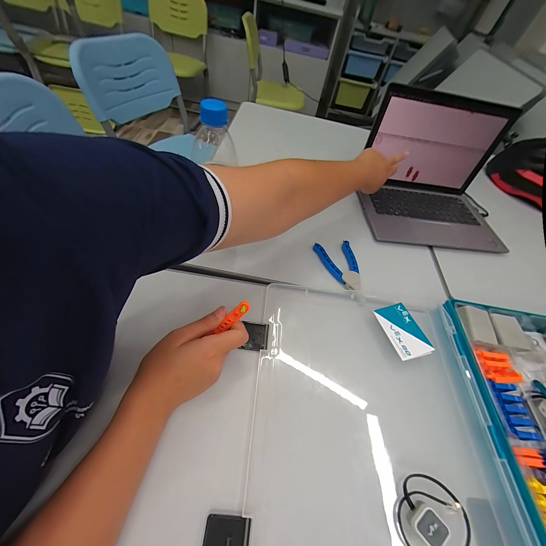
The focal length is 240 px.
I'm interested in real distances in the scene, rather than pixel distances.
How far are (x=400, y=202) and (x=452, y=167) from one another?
6.01 inches

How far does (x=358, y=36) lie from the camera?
4.270ft

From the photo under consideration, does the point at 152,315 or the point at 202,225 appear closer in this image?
the point at 202,225

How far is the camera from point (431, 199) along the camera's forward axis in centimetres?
56.8

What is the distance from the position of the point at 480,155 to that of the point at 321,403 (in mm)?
626

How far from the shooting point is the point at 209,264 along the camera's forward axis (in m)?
0.386

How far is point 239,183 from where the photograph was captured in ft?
0.829

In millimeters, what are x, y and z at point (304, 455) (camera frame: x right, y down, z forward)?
(33, 194, 259)

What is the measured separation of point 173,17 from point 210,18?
1.061 ft

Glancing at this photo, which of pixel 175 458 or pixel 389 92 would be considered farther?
pixel 389 92

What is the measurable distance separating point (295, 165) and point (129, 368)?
314mm

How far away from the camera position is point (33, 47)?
51.55 inches

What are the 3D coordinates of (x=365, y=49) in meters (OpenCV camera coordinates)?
(0.531, -1.282, 1.396)

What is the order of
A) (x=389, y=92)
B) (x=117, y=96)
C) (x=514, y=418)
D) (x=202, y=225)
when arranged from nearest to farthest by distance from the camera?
(x=202, y=225) → (x=514, y=418) → (x=389, y=92) → (x=117, y=96)

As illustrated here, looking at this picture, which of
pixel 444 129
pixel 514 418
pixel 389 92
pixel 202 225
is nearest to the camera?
pixel 202 225

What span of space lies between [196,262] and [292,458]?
0.940 feet

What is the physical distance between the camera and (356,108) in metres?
1.867

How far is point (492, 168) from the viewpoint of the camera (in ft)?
2.216

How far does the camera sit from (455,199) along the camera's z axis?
0.578m

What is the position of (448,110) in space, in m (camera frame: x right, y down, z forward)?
(0.343, -0.317, 0.476)

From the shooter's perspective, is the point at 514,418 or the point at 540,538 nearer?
the point at 540,538

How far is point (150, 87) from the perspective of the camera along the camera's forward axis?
3.144ft

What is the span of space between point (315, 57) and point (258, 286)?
2057mm
